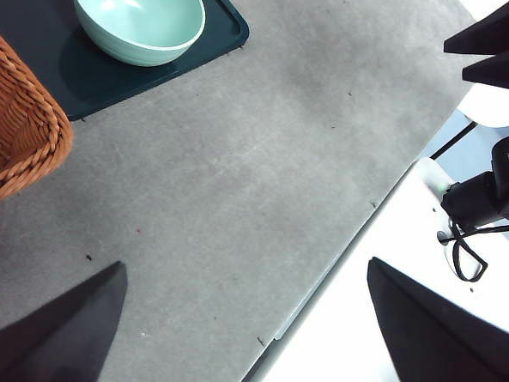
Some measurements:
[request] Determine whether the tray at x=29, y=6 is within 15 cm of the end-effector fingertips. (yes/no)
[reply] No
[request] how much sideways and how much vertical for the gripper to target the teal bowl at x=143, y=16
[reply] 11.2 cm left and 8.5 cm up, roughly.
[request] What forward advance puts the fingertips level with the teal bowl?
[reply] Roughly 34.2 cm.
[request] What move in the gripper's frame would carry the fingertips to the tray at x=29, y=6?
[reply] It's 20.5 cm left, 9.2 cm up and 29.2 cm forward in the gripper's frame.
